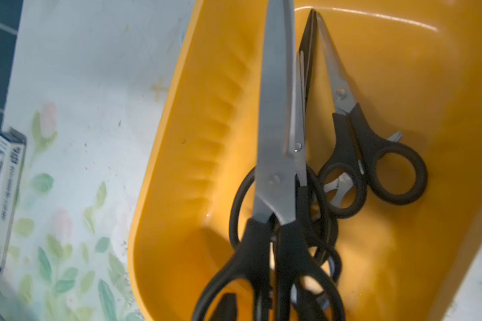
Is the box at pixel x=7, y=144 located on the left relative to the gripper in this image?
Yes
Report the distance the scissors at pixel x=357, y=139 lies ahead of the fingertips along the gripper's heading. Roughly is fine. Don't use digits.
Three inches
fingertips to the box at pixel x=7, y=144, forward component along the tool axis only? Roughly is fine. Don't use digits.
Eight inches
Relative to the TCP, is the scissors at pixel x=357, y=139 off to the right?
Yes
